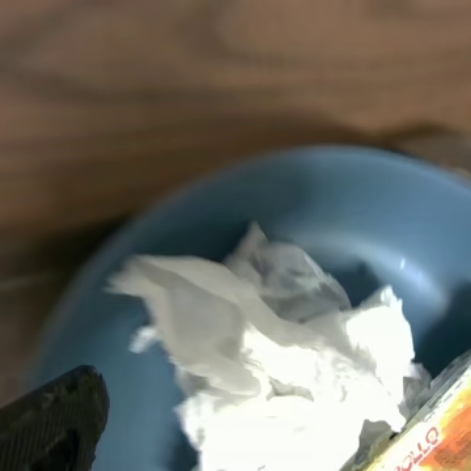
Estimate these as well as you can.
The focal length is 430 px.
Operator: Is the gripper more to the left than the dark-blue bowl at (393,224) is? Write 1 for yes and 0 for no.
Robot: 1
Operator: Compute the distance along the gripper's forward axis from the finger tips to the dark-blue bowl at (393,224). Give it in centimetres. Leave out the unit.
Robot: 8.7
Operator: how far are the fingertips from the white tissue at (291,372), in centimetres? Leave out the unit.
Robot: 4.6
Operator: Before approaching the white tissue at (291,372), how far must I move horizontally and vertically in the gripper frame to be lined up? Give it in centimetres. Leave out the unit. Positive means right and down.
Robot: [-0.1, 3.0]
